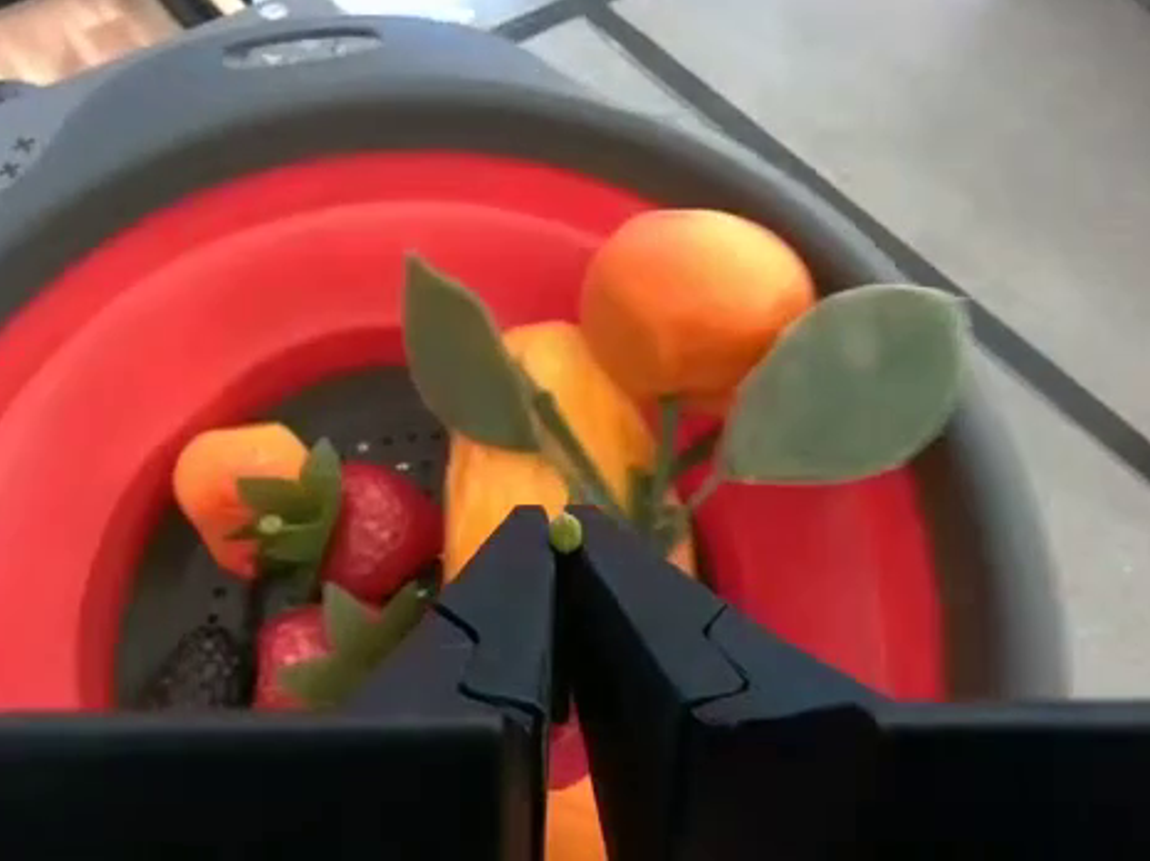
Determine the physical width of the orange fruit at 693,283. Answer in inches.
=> About 1.4 inches
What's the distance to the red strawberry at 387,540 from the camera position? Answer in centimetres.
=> About 17.1 centimetres
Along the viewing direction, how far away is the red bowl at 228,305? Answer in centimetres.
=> About 18.2 centimetres
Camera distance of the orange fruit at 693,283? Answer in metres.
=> About 0.140 metres
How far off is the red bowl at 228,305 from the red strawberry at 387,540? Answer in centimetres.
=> About 6.4 centimetres
